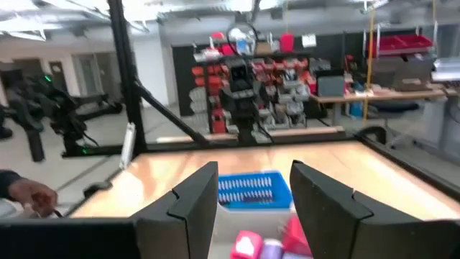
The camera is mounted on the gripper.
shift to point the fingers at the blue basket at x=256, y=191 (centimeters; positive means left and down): (-3.7, 20.5)
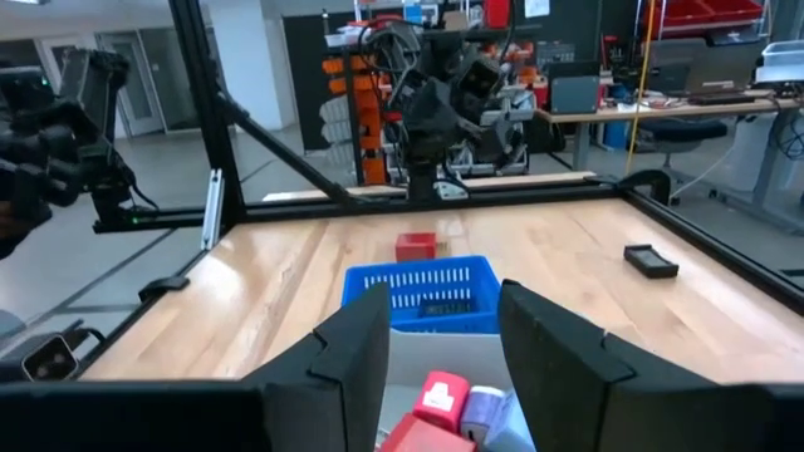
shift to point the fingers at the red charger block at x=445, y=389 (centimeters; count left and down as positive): (-2.0, 16.1)
